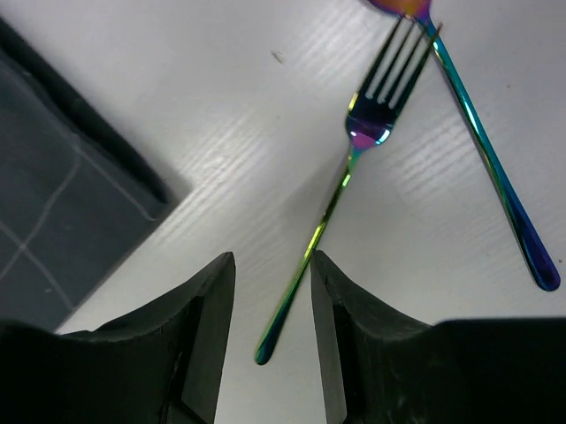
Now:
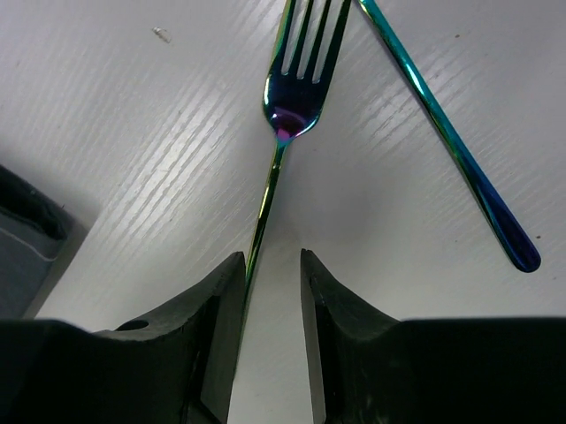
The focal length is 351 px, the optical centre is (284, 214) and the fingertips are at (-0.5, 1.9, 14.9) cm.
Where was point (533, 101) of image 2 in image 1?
out of view
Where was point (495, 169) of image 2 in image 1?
[528, 197]
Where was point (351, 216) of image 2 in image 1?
[400, 222]
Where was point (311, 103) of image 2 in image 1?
[385, 124]
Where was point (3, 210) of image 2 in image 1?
[127, 173]
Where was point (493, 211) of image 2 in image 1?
[523, 233]
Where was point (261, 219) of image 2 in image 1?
[325, 216]
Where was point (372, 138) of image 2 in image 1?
[429, 157]
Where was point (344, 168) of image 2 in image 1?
[402, 180]
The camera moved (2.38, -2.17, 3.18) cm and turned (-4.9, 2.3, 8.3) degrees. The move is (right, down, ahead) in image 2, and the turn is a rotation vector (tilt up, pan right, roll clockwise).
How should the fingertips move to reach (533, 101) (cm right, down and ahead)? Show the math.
In image 1: out of view, so can't triangulate
Depth by eye ~ 13.4 cm
Right of the camera ~ 9.7 cm
Down from the camera ~ -4.4 cm
Offset = (right, down, depth) - fingertips = (9.7, -4.4, 13.4) - (-0.5, 1.9, 14.9) = (10.2, -6.3, -1.5) cm
Between the fingers? no
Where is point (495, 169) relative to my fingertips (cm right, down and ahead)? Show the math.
In image 1: (528, 197)
Lens distortion: small
Corrected for the turn = (528, 197) rotated by (4.9, -2.3, -8.3) degrees = (503, 134)
Disparity in y = 134 - 169 = -35 px
Pixels from centre = 134 - 214 = -80 px
Depth = (focal length * move down - pixels from centre * move ahead) / disparity = (351 * (-2.17) - (-80) * 3.18) / (-35) = (-761.67 - (-254.4)) / (-35) = -507.27 / (-35) = 14.5 cm
Right of the camera = (x - centre x) * depth / focal length = (495 - 284) * 14.5 / 351 = 8.7 cm
Down from the camera = (y - centre y) * depth / focal length = (169 - 214) * 14.5 / 351 = -1.9 cm
Offset = (right, down, depth) - fingertips = (8.7, -1.9, 14.5) - (-0.5, 1.9, 14.9) = (9.2, -3.8, -0.4) cm
Between the fingers? no
